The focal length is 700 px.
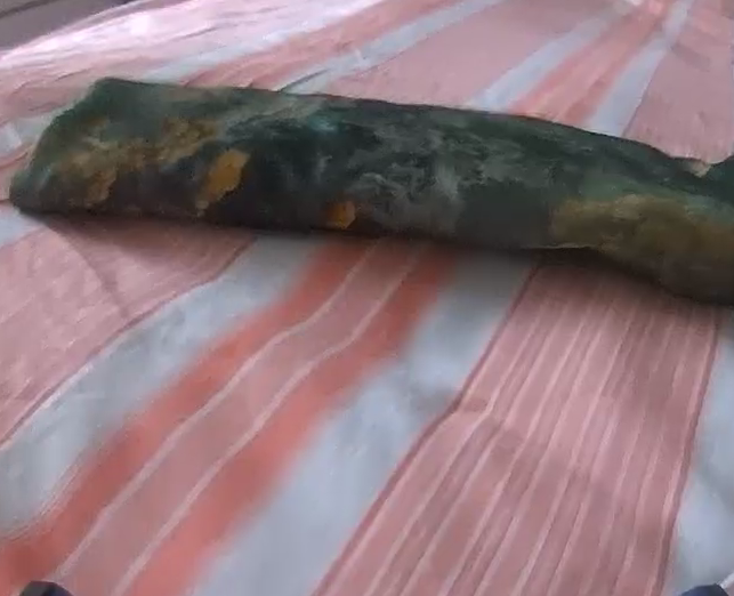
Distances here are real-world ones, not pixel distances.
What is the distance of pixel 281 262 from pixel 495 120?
15.0 cm

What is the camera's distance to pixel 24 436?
0.20 meters

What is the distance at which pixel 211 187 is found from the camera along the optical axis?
11.61 inches

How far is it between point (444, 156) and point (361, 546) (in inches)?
7.11

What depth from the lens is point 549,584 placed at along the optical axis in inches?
6.97

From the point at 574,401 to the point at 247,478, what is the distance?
4.57 inches

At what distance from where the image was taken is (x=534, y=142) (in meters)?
0.34

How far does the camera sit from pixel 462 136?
12.95 inches

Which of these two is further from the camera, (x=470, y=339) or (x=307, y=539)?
(x=470, y=339)

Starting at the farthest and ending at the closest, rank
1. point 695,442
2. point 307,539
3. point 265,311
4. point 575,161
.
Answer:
point 575,161
point 265,311
point 695,442
point 307,539

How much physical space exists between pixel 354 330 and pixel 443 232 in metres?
0.06

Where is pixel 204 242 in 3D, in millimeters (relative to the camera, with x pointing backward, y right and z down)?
(-299, -69, -25)

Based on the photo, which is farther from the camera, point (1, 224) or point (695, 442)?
point (1, 224)

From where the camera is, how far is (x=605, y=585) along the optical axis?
177mm

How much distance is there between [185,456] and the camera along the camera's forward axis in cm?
20.5

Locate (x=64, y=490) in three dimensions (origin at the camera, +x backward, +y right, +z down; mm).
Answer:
(-189, -89, 54)

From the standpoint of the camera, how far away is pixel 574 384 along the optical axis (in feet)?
0.81

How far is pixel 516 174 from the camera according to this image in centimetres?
29.5

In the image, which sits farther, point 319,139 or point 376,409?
point 319,139

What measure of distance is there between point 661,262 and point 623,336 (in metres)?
0.04

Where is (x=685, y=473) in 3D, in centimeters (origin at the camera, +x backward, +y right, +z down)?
(-21.3, 10.6, 5.6)

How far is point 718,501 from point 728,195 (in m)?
0.15

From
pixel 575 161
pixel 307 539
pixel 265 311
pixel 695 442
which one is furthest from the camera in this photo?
pixel 575 161
